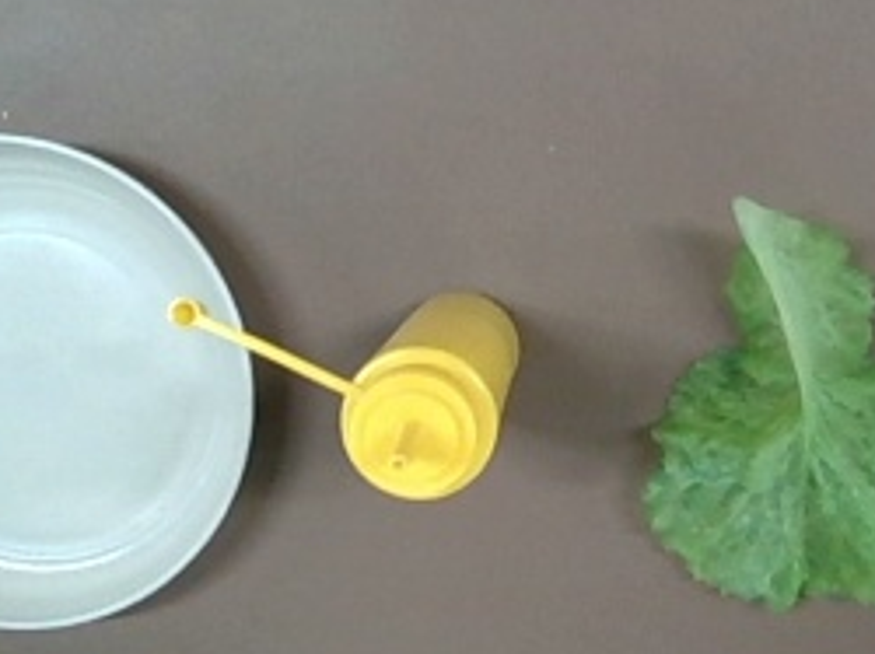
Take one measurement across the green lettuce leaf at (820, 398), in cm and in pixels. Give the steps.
True size ≈ 13.9 cm
Opposite edges: (747, 601), (865, 276)
Size in the image = sqrt((865 - 747)^2 + (601 - 276)^2) = 346 px
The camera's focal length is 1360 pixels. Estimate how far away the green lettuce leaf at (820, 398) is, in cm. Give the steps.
Depth = focal length * true size / size in the image = 1360 * 13.9 / 346 = 54.6 cm
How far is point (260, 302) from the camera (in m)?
0.547
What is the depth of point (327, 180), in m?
0.540
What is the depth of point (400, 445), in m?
0.398
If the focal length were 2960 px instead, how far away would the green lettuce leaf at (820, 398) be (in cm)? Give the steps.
Depth = focal length * true size / size in the image = 2960 * 13.9 / 346 = 118.9 cm
